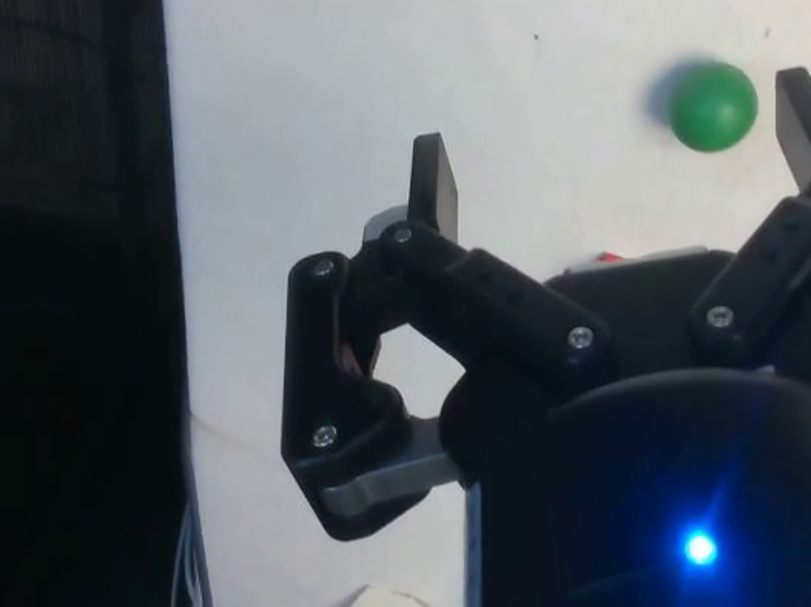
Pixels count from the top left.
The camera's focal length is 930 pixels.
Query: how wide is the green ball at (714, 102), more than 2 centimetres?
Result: Yes
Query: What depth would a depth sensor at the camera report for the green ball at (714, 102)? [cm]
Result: 45.0 centimetres
